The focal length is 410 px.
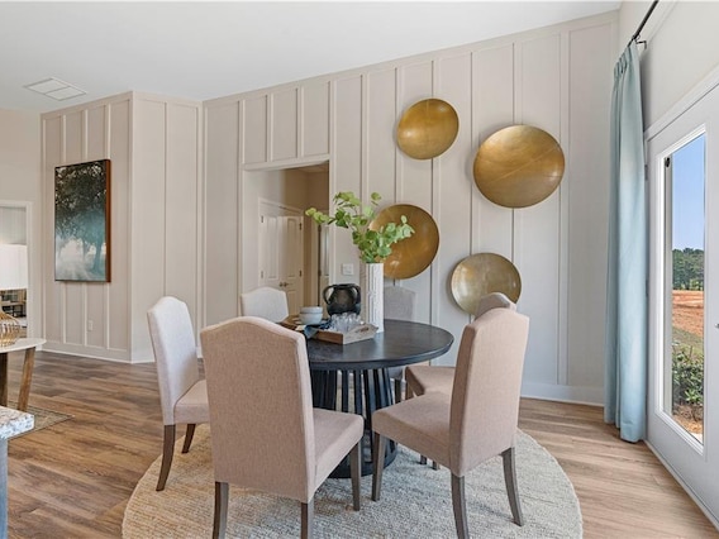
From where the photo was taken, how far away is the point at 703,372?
2.00 metres

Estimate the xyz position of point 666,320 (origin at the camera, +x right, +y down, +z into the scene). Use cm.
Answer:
(183, 31, 245)

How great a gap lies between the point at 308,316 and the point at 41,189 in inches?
198

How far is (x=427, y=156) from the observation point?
373 centimetres

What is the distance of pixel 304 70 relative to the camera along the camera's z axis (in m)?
4.15

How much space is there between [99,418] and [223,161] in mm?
3014

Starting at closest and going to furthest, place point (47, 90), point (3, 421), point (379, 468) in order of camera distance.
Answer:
point (3, 421) < point (379, 468) < point (47, 90)

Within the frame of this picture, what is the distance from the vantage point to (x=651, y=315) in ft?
8.40

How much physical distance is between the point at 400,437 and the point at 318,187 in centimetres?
514

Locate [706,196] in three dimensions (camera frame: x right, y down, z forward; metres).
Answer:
(1.64, -0.34, 1.93)

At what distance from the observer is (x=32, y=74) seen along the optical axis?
4246mm

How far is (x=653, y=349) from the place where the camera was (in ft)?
8.34

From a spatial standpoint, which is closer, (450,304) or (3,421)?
(3,421)

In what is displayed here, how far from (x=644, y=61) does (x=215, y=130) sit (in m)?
4.21

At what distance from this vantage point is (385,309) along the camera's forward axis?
317cm

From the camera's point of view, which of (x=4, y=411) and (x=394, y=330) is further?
(x=394, y=330)

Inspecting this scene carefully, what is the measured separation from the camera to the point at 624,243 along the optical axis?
2625 millimetres

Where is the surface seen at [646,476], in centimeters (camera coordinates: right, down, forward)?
(154, 111, 221)

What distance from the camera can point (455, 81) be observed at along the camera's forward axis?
3687mm

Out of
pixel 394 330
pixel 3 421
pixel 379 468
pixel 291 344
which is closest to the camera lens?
pixel 3 421

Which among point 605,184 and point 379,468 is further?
point 605,184

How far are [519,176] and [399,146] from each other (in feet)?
3.71

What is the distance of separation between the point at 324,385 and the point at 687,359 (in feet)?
6.40
